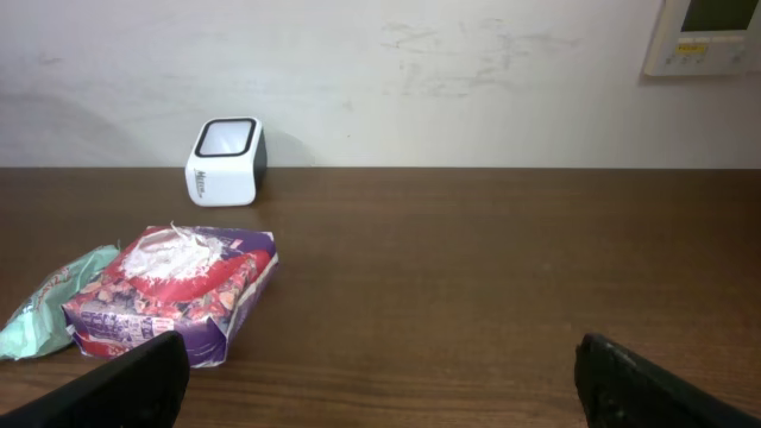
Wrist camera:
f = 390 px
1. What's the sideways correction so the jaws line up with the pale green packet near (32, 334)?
25.6cm left
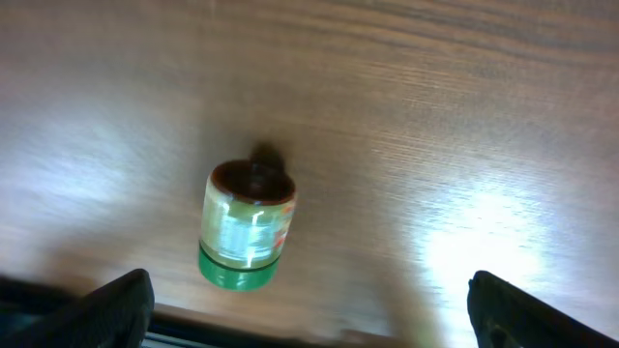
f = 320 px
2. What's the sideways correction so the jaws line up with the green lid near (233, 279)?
5.3cm left
